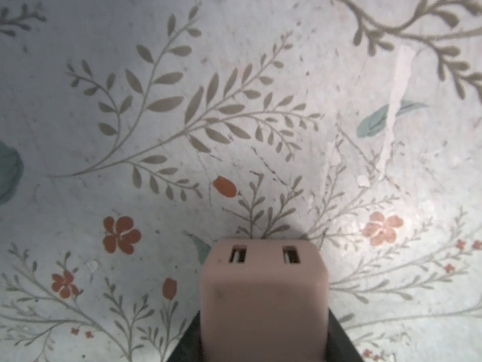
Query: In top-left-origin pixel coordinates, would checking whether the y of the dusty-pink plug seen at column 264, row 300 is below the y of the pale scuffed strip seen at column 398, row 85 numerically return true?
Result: no
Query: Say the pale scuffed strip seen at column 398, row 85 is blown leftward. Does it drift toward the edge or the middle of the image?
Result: the middle
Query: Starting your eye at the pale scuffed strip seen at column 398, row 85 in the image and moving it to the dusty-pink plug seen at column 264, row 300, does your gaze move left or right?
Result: left
